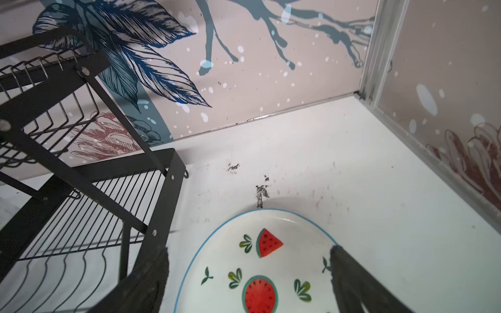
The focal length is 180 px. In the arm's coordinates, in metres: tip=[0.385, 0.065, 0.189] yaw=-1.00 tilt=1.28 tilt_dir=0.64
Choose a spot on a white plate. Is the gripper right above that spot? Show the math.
White plate: at (294, 262)
Going straight down, the gripper lands at: (278, 303)
Gap right in the image: about 0.025 m
Gap up in the image: about 0.037 m
Image right, in the arm's axes = (cos(yaw), sin(yaw)) = (cos(-1.00), sin(-1.00)) = (0.540, -0.841)
Image up, in the arm's axes = (-sin(yaw), cos(yaw)) = (0.841, 0.540)
Move = gap right * image right + gap up * image up = 0.025 * (0.540, -0.841) + 0.037 * (0.841, 0.540) = (0.045, -0.001) m
Goal = tip + move = (0.385, 0.065) + (0.045, -0.001) = (0.430, 0.064) m
Distance to move = sqrt(0.045^2 + (-0.001)^2) = 0.045 m
Lined up (within 0.02 m)? 0.045 >= 0.02, so no
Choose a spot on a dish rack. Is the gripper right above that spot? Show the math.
Dish rack: at (91, 226)
Going straight down, the gripper lands at: (278, 303)
Gap right in the image: about -0.340 m
Gap up in the image: about 0.121 m
Image right, in the arm's axes = (cos(yaw), sin(yaw)) = (cos(-1.00), sin(-1.00)) = (0.540, -0.841)
Image up, in the arm's axes = (-sin(yaw), cos(yaw)) = (0.841, 0.540)
Move = gap right * image right + gap up * image up = -0.340 * (0.540, -0.841) + 0.121 * (0.841, 0.540) = (-0.082, 0.351) m
Goal = tip + move = (0.385, 0.065) + (-0.082, 0.351) = (0.303, 0.416) m
Distance to move = sqrt((-0.082)^2 + 0.351^2) = 0.360 m
Lined up (within 0.02 m)? 0.360 >= 0.02, so no
